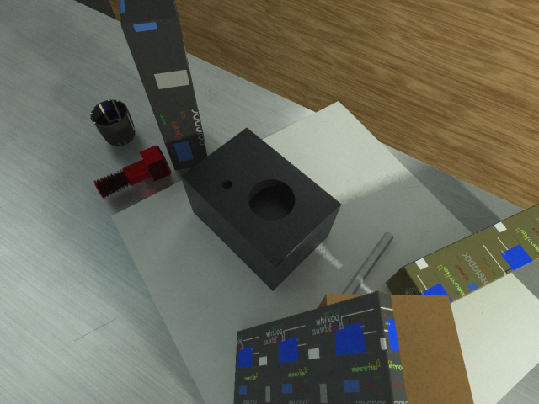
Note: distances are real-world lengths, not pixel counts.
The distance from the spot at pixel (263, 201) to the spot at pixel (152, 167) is 11.4 cm.
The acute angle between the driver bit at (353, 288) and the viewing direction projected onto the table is 37 degrees.
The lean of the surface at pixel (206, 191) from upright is 90 degrees.
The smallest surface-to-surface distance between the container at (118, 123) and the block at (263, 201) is 11.1 cm.
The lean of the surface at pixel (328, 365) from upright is 32 degrees.
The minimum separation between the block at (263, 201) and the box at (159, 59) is 3.2 cm.
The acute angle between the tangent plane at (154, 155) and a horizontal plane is 0 degrees.
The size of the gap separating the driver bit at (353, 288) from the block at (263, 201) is 3.9 cm.
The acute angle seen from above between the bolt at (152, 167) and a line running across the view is 31 degrees.
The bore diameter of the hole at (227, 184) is 0.8 cm.
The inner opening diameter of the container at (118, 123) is 3.3 cm.
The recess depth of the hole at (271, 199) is 2.2 cm.
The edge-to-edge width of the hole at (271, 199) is 3.7 cm.
